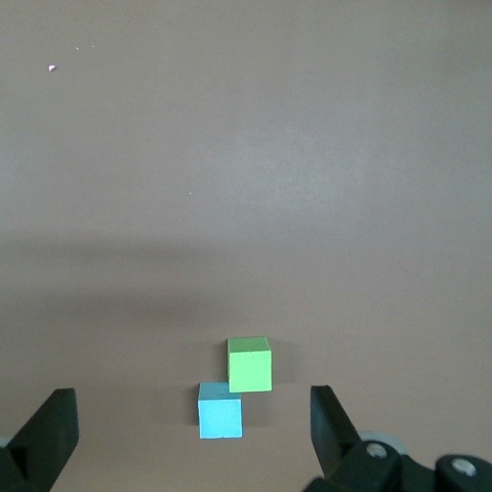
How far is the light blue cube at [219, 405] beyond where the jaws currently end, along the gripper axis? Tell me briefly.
38.0 centimetres forward.
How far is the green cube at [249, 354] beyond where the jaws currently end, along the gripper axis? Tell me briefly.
37.9 centimetres forward.
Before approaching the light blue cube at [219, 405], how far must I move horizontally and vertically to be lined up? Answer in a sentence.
I'd say 1.3 centimetres to the right and 21.1 centimetres down.
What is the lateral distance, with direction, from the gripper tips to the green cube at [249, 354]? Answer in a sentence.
That's 5.5 centimetres to the right.
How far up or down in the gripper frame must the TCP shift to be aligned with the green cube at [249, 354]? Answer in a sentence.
The gripper's vertical error to the green cube at [249, 354], expressed in its own frame, is 13.5 centimetres down.
